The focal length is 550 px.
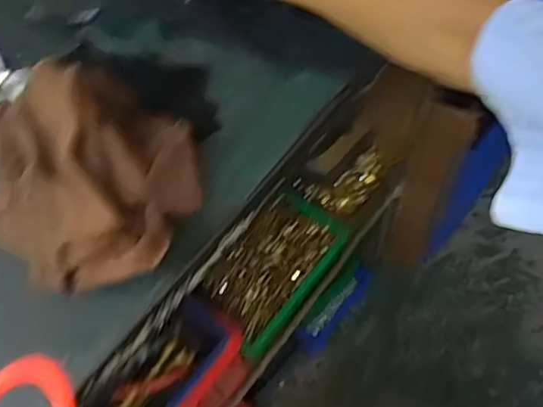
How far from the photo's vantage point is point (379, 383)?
1.122m

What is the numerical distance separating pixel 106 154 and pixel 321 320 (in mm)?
797

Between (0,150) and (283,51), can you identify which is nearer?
(0,150)

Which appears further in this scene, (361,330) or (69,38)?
(361,330)

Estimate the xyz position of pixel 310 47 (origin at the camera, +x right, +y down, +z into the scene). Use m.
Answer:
(0.045, -0.180, 0.639)

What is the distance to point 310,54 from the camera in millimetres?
649

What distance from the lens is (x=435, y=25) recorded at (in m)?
0.398

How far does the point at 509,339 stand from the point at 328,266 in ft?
1.845

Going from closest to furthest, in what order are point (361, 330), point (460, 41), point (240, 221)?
point (460, 41) → point (240, 221) → point (361, 330)

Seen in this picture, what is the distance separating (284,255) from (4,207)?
489 mm

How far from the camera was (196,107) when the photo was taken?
0.562m

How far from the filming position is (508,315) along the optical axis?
1203 millimetres

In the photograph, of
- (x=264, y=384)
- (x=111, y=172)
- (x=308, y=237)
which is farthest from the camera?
(x=264, y=384)

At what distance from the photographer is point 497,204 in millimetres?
386

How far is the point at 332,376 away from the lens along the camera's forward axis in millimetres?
1107

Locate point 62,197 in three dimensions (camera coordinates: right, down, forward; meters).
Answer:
(-0.166, -0.005, 0.447)

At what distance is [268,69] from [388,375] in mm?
778

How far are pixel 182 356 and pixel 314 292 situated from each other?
24.4cm

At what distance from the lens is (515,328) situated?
1.189 m

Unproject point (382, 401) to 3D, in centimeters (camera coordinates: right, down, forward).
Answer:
(21.8, 39.1, 108.7)

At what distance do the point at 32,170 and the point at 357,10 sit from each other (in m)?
0.300

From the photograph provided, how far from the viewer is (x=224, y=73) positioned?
0.589 metres

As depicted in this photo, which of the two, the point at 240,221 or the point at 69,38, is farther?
the point at 69,38
